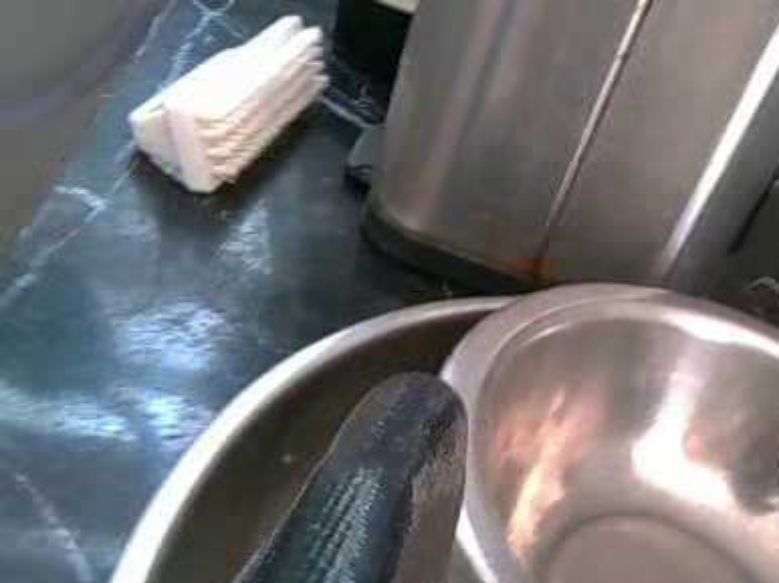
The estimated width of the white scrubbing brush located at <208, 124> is 31 millimeters.
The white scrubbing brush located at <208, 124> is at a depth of 227 millimeters.
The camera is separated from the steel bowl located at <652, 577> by 175 millimeters.
